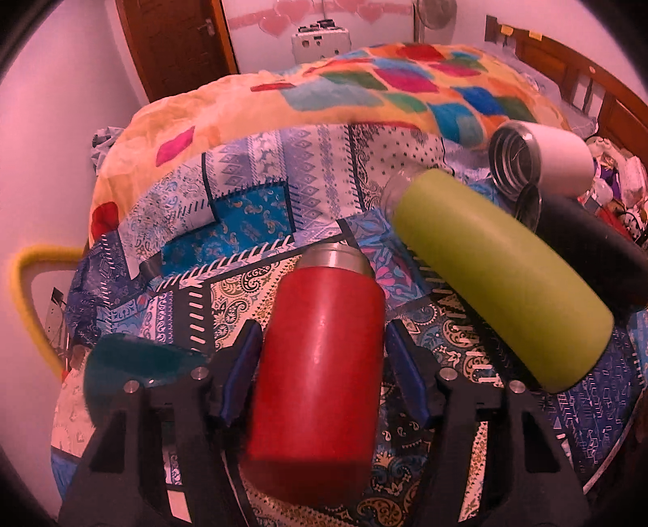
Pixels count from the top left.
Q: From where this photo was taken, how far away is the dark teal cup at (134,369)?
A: About 87 mm
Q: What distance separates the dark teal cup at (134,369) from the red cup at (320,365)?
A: About 93 mm
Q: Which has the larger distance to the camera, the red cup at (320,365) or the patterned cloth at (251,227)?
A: The patterned cloth
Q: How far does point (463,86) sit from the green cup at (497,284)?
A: About 728 mm
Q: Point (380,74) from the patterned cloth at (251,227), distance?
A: About 522 mm
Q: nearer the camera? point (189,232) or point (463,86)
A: Point (189,232)
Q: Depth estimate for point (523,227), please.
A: About 115 mm
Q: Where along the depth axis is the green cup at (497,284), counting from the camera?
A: About 109 mm
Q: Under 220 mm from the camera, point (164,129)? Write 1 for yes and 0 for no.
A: 0
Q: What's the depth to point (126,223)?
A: About 363 mm
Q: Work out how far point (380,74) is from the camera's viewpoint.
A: About 498 mm
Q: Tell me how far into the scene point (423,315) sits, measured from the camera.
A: About 154 mm
